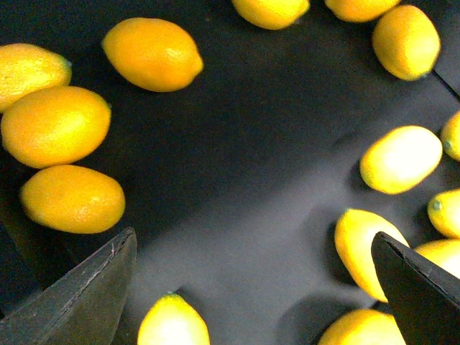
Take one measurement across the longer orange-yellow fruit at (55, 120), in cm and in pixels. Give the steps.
Actual size ≈ 6.2 cm
Edge pixels: (50, 87), (63, 164)
Apparent size = √((63 - 50)² + (164 - 87)²) = 78 px
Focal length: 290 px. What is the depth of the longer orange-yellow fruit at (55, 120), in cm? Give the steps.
Depth = focal length · actual size / apparent size = 290 · 6.2 / 78 = 23.1 cm
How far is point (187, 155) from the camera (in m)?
0.284
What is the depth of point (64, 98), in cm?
22.6
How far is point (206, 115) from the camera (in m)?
0.296
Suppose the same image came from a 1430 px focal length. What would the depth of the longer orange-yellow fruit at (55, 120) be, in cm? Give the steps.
Depth = focal length · actual size / apparent size = 1430 · 6.2 / 78 = 113.7 cm
